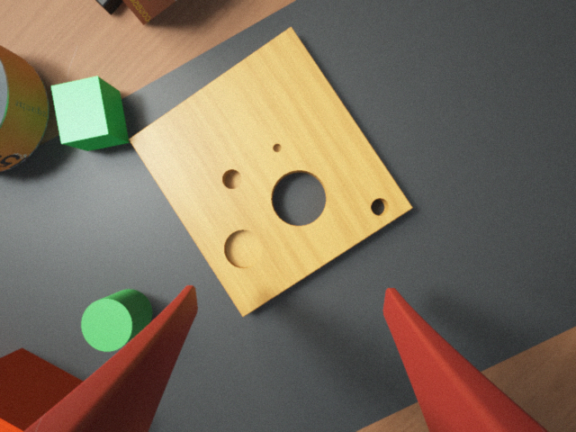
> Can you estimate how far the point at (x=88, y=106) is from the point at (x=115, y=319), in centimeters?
Approximately 13.0 centimeters.
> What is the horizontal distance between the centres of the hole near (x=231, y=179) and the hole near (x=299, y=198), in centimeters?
Approximately 4.4 centimeters.
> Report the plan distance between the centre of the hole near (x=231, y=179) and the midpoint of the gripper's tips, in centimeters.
Approximately 7.7 centimeters.
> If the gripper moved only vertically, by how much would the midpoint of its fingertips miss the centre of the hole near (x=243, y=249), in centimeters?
Approximately 3.8 centimeters.
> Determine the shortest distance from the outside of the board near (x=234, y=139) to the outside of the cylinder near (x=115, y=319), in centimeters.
Approximately 5.2 centimeters.
